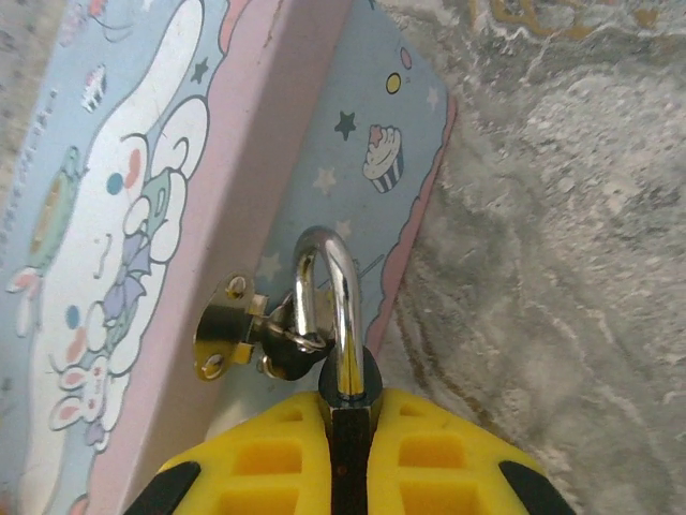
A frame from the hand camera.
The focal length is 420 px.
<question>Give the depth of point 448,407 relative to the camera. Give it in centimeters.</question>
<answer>11.8</answer>
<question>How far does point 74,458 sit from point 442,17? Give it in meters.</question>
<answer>0.166</answer>
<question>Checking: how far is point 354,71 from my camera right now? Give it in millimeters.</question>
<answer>96</answer>
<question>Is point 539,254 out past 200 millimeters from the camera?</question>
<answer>no</answer>
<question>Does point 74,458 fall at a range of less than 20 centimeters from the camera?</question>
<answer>yes</answer>
